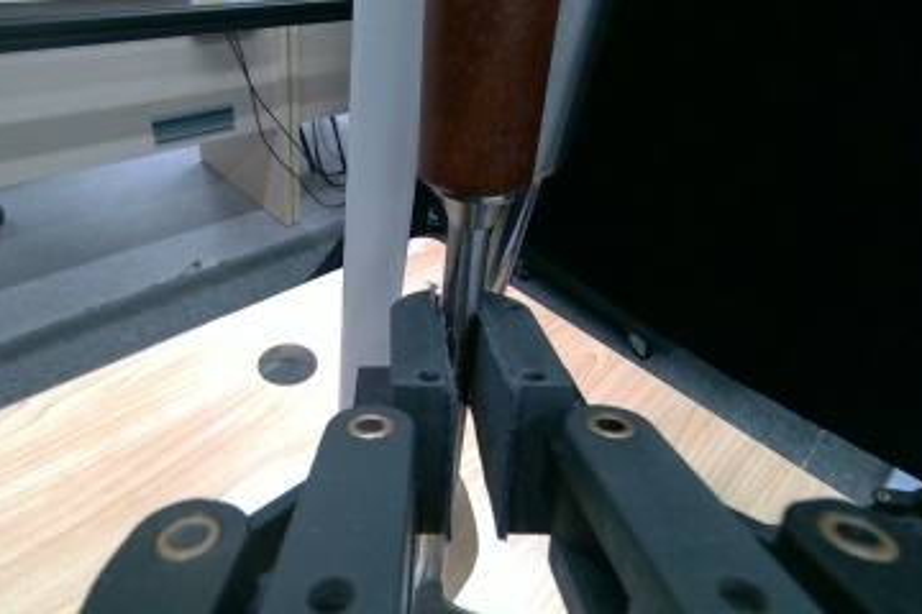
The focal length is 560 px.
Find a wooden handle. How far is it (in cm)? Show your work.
Position in the image: (490, 39)
Edge pixels: (424, 94), (542, 100)
Span in pixels = √((542 − 424)² + (100 − 94)²) = 118 px
Physical span ≈ 1.8 cm
Distance = focal length × physical span / span in pixels = 560 × 1.8 / 118 = 8.5 cm
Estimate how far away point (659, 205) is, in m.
1.175
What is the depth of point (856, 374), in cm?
102.5
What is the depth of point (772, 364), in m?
1.137
